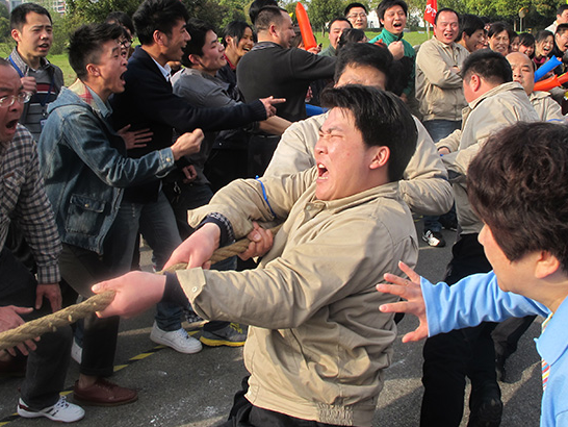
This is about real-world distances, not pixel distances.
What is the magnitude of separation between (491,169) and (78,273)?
2773 millimetres

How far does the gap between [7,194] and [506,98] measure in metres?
2.76

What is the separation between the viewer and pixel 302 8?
22.6ft

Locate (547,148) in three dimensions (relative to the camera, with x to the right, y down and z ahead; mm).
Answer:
(615, -151, 1343)

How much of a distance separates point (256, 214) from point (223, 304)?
769 millimetres

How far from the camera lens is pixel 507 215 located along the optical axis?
1.39m

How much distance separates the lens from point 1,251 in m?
2.98

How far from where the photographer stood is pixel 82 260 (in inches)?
137

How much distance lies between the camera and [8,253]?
306cm

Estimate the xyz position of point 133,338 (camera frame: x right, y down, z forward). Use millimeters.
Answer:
(-1067, 887, 4290)

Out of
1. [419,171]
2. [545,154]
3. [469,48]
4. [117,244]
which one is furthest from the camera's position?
[469,48]

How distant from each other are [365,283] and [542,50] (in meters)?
8.20

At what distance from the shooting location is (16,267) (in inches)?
120

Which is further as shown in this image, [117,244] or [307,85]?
[307,85]

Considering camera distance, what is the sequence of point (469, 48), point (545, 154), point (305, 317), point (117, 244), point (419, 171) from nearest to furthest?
point (545, 154) → point (305, 317) → point (419, 171) → point (117, 244) → point (469, 48)

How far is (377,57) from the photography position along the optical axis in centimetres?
321

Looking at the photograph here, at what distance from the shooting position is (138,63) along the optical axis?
375 centimetres

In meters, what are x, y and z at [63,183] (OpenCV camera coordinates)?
(-1.27, -0.17, 3.43)

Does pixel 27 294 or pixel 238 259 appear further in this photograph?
pixel 238 259

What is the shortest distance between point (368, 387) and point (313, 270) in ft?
1.59

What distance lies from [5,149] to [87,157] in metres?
0.50

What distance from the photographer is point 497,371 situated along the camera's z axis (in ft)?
12.1
